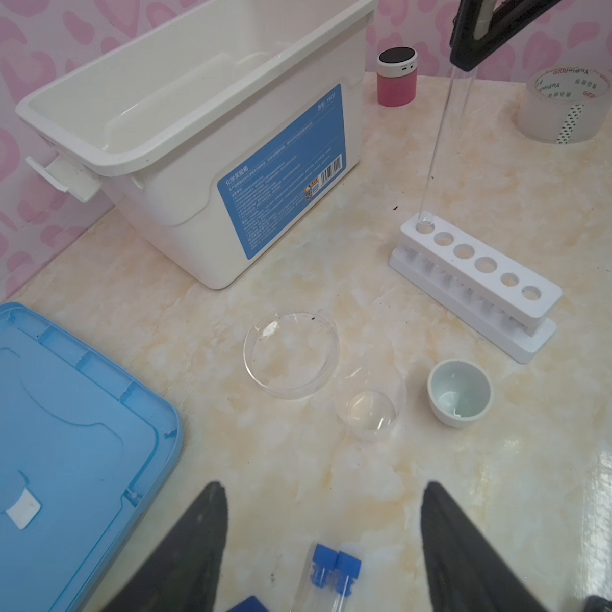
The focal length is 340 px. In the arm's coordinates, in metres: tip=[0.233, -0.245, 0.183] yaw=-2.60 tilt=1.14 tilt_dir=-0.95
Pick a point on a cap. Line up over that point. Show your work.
Cap: pixel (348, 564)
Where the gripper would land: (361, 555)
Error right in the image ≈ -0.008 m
Error up in the image ≈ -0.006 m
Image right, in the arm's axes = (cos(yaw), sin(yaw)) = (cos(-2.60), sin(-2.60)) = (-0.857, -0.516)
Image up, in the arm's axes = (-sin(yaw), cos(yaw)) = (0.516, -0.857)
Move = error right · image right + error up · image up = -0.008 · (-0.857, -0.516) + (-0.006) · (0.516, -0.857) = (0.004, 0.009) m
Target = tip + move = (0.233, -0.245) + (0.004, 0.009) = (0.237, -0.236) m
Distance to move = √(0.004² + 0.009²) = 0.010 m
Already lined up (within 0.02 m)? 0.010 < 0.02, so yes
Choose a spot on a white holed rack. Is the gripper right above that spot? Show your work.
White holed rack: pixel (491, 289)
Where the gripper would land: (361, 555)
Error right in the image ≈ 0.121 m
Error up in the image ≈ 0.157 m
Image right, in the arm's axes = (cos(yaw), sin(yaw)) = (cos(-2.60), sin(-2.60)) = (-0.857, -0.516)
Image up, in the arm's axes = (-sin(yaw), cos(yaw)) = (0.516, -0.857)
Move = error right · image right + error up · image up = 0.121 · (-0.857, -0.516) + 0.157 · (0.516, -0.857) = (-0.023, -0.197) m
Target = tip + move = (0.233, -0.245) + (-0.023, -0.197) = (0.210, -0.442) m
Distance to move = √((-0.023)² + (-0.197)²) = 0.198 m
Lined up (within 0.02 m)? 0.198 ≥ 0.02, so no
